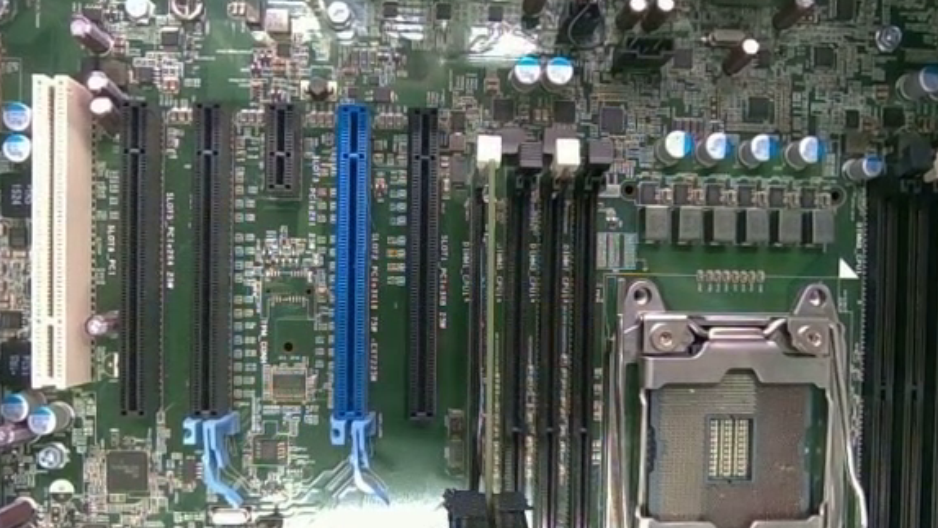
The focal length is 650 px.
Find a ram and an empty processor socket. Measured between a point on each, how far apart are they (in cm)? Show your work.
Ram: pixel (492, 317), depth: about 19.1 cm
Empty processor socket: pixel (734, 442), depth: about 19.8 cm
Offset in the image plane: about 8.4 cm
Depth offset = 19.8 - 19.1 = 0.7 cm
Distance = sqrt(offset in the image plane^2 + depth offset^2) = sqrt(8.4^2 + 0.7^2) = 8.4 cm
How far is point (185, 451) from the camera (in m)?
0.191
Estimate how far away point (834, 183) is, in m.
0.201
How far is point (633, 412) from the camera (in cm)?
19.6
